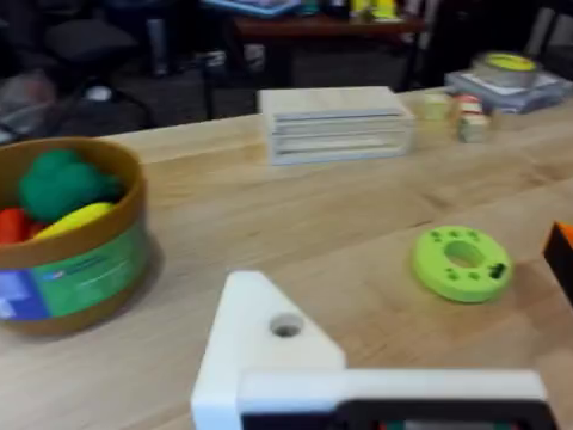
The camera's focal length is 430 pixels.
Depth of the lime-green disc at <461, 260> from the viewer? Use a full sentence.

The distance between the lens and the lime-green disc at <461, 260> is 42.5 centimeters.

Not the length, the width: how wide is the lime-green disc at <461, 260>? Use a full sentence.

A gripper closing on the lime-green disc at <461, 260> needs an opening of about 8.8 centimeters.

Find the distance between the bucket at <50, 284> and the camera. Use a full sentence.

Measured from the camera, the bucket at <50, 284> is 28.6 centimeters away.

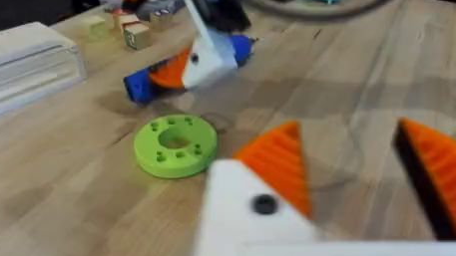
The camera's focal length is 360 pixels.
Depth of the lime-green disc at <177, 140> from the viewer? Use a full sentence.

The distance between the lens and the lime-green disc at <177, 140> is 41.2 centimeters.

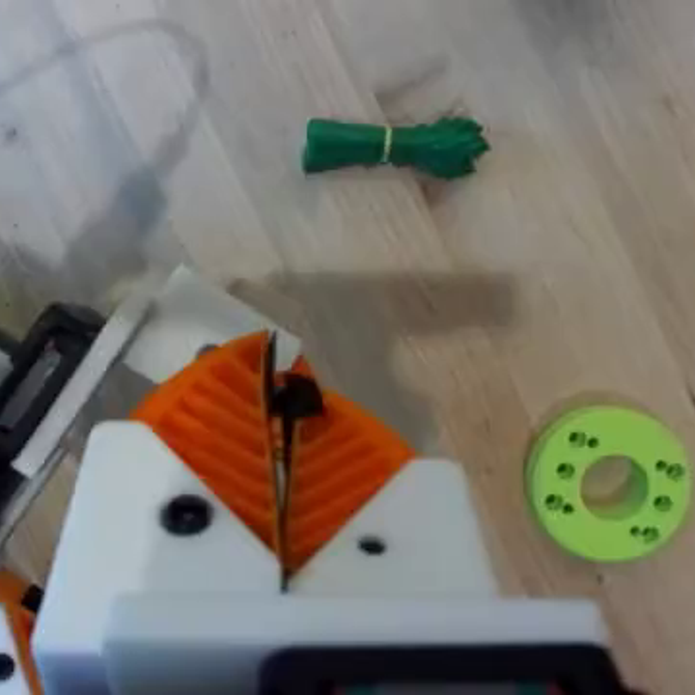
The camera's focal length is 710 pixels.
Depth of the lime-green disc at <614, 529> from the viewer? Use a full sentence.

The distance between the lens and the lime-green disc at <614, 529> is 39.7 centimeters.

